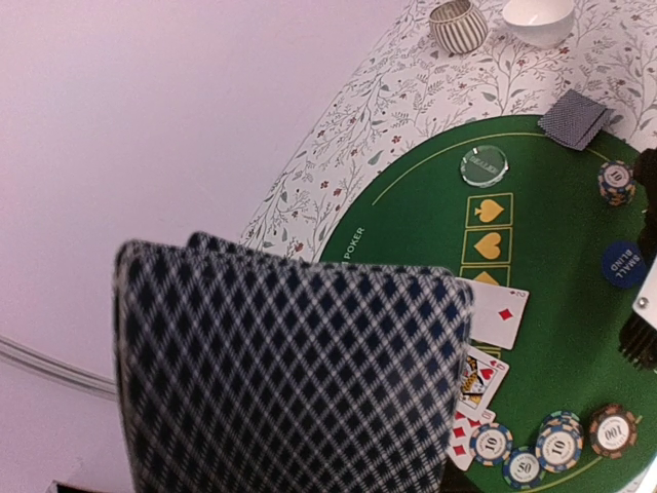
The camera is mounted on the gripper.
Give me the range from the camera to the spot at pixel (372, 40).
It's roughly 0.729 metres from the lens.
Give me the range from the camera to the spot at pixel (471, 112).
It's roughly 0.455 metres from the lens.
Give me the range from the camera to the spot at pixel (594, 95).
It's roughly 0.334 metres from the lens.
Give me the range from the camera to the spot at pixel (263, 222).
It's roughly 0.643 metres from the lens.
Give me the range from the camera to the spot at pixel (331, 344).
It's roughly 0.052 metres from the lens.
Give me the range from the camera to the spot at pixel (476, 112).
It's roughly 0.449 metres from the lens.
